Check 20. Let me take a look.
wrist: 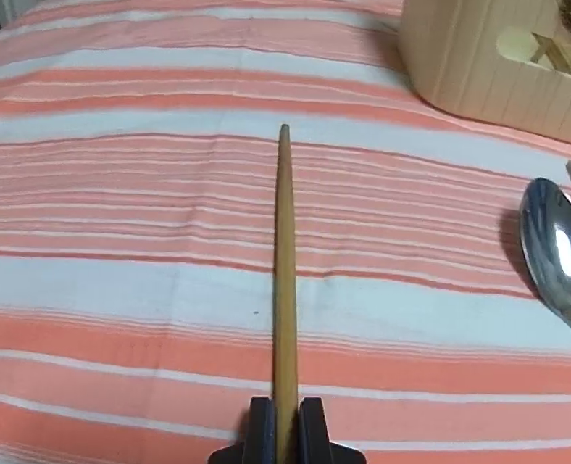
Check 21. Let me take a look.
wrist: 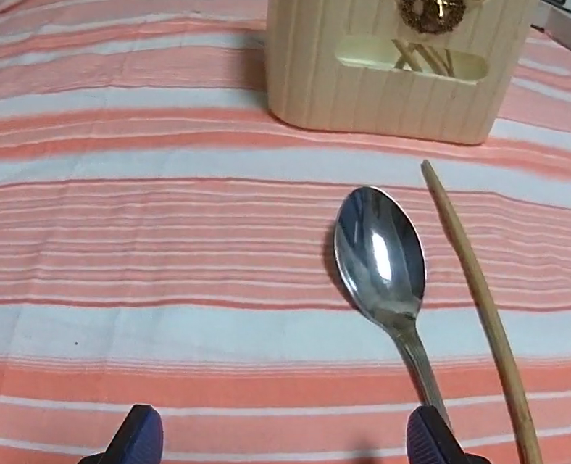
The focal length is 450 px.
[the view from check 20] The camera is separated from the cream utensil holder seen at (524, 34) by 0.211 m.
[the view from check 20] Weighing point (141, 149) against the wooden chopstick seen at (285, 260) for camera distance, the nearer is the wooden chopstick seen at (285, 260).
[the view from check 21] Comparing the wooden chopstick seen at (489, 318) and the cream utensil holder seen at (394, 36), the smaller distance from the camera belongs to the wooden chopstick.
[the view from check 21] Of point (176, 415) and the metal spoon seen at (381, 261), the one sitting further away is the metal spoon seen at (381, 261).
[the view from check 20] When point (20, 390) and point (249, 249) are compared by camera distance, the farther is point (249, 249).
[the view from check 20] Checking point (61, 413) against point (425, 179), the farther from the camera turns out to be point (425, 179).
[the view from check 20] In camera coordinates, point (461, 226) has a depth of 0.185 m.
